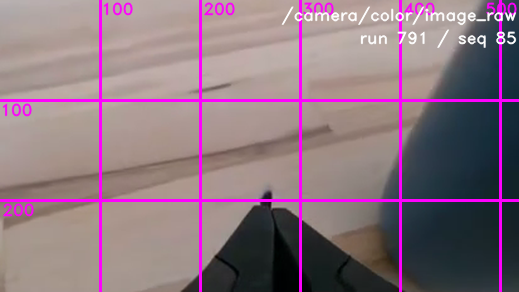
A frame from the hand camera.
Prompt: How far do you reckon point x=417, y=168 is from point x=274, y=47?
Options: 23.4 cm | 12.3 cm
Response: 12.3 cm

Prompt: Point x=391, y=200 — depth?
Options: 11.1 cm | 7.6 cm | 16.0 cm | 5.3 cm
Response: 16.0 cm

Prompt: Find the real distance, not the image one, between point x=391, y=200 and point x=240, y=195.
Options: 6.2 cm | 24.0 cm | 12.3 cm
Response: 6.2 cm

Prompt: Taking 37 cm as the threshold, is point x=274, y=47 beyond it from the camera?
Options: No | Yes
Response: No

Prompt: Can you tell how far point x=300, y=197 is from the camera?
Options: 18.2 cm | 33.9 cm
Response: 18.2 cm

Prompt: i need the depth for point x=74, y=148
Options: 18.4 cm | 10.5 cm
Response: 18.4 cm

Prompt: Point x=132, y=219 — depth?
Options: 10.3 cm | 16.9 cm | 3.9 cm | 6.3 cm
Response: 16.9 cm

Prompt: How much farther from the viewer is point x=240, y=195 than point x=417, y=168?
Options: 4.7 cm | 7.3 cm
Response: 4.7 cm

